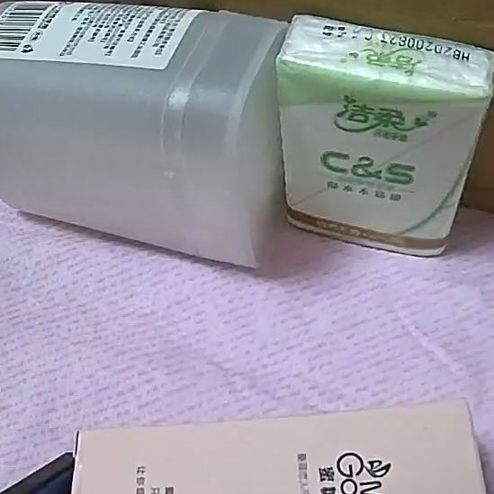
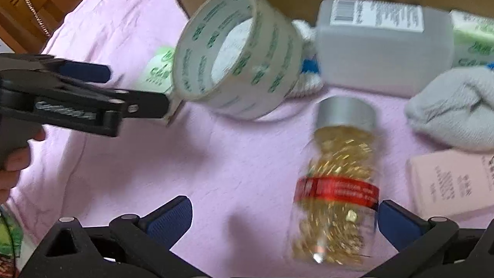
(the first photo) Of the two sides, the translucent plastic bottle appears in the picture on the left.
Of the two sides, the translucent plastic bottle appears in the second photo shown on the right.
